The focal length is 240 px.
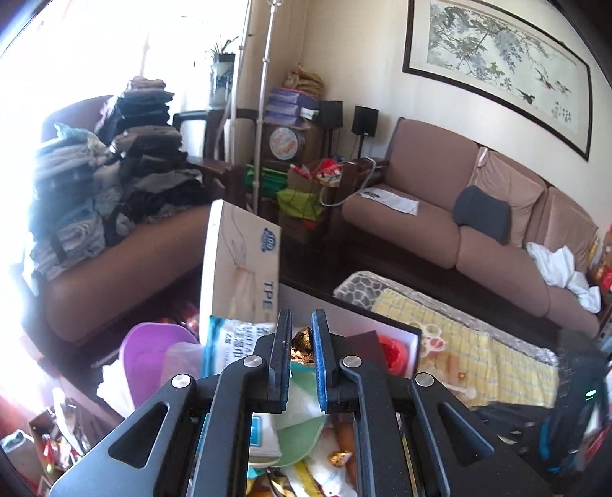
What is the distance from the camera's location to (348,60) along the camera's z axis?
55.14 inches

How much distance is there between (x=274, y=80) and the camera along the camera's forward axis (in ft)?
4.81

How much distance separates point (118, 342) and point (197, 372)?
22.60 inches

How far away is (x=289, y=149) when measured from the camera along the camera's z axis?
1.56 meters

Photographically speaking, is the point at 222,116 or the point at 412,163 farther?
the point at 412,163

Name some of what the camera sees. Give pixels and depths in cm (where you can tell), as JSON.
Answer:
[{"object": "green dish", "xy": [302, 432], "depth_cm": 19.2}, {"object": "gold-foil candy", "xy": [302, 346]}]

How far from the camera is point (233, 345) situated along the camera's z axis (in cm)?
24.1

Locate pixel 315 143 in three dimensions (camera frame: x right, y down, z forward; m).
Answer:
(0.111, -0.824, 1.635)

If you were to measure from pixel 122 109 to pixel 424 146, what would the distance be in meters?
1.65

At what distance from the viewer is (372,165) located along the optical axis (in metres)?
1.21

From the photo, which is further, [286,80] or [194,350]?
[286,80]

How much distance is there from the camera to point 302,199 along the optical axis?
1.32 metres

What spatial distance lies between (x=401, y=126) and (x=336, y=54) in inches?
33.80

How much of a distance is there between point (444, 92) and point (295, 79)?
1133 millimetres

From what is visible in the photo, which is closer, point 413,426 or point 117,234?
point 413,426

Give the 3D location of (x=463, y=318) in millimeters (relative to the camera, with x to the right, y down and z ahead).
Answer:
(444, 176, 514)

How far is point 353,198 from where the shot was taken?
1.14 metres

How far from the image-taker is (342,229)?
1.26 metres
